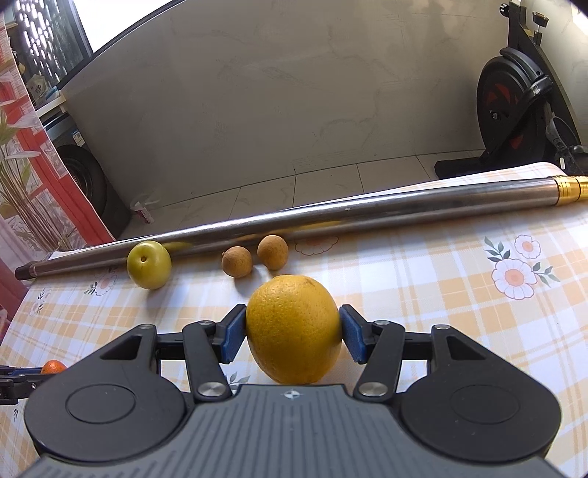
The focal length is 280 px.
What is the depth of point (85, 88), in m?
0.974
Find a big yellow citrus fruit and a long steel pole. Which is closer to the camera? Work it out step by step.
Big yellow citrus fruit: pixel (293, 325), depth ≈ 11.0 cm
Long steel pole: pixel (340, 216), depth ≈ 22.6 cm
Depths: 11.0 < 22.6
Closer to the camera: big yellow citrus fruit
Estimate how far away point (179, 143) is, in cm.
122.4
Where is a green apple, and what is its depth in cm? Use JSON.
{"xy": [147, 261], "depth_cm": 22.9}
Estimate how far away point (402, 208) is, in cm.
21.3
